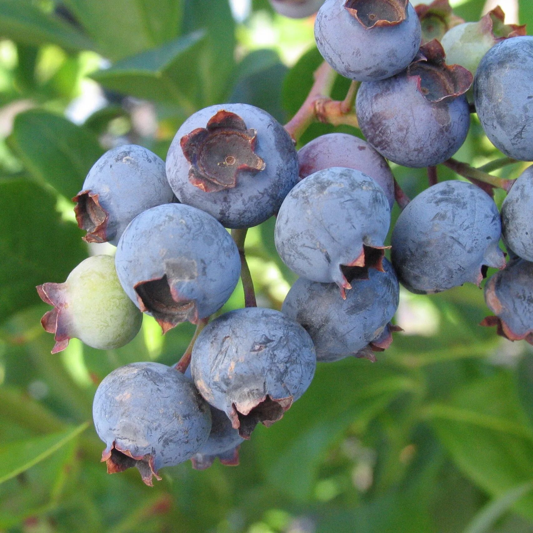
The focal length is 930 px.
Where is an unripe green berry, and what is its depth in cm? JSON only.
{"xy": [90, 307], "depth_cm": 11.5}
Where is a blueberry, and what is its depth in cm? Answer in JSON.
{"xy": [232, 163], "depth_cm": 11.1}
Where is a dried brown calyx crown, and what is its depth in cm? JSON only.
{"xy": [220, 152], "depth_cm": 11.1}
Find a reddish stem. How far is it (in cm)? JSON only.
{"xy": [191, 345], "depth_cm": 11.8}
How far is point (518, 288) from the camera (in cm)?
11.9
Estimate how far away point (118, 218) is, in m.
0.11
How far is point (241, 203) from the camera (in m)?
0.11
